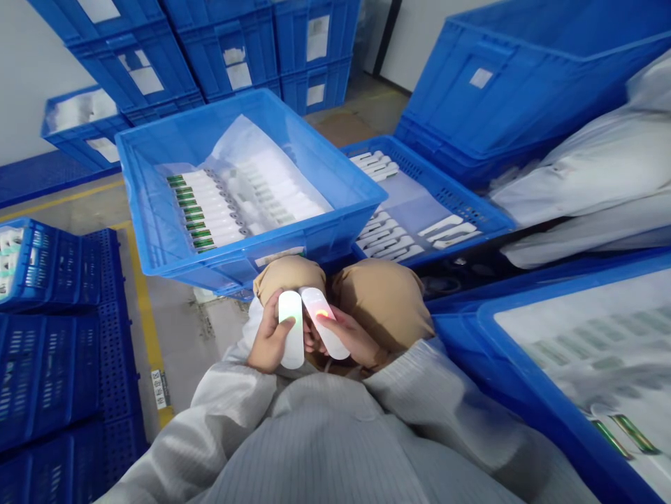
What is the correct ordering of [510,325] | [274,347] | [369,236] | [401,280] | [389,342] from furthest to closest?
[369,236]
[510,325]
[401,280]
[389,342]
[274,347]

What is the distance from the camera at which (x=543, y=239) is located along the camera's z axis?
87.4 cm

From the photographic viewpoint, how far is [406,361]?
31.3cm

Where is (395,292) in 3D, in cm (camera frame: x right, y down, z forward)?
(9.3, 9.0, 40.8)

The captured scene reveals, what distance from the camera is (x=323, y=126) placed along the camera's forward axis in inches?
53.42

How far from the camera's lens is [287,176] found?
1.988 ft

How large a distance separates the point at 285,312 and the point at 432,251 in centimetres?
55.0

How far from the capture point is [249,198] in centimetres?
59.9

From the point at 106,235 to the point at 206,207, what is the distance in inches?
34.28

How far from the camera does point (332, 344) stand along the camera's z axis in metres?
0.333

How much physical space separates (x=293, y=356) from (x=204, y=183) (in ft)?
2.014

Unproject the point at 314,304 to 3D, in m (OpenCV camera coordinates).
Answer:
(-0.035, 0.110, 0.352)

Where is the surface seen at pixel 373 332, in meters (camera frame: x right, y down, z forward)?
(0.055, 0.169, 0.377)

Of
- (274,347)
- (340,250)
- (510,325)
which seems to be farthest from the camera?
(340,250)

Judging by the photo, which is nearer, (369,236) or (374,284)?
(374,284)

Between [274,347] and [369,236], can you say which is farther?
[369,236]

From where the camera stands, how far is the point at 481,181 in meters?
1.158

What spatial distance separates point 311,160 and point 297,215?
0.563 ft

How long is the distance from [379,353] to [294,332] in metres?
0.118

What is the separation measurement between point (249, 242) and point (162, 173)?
54.6cm

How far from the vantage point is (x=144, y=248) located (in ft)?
0.930

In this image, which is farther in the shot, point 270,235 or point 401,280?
point 401,280

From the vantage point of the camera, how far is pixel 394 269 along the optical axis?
440mm
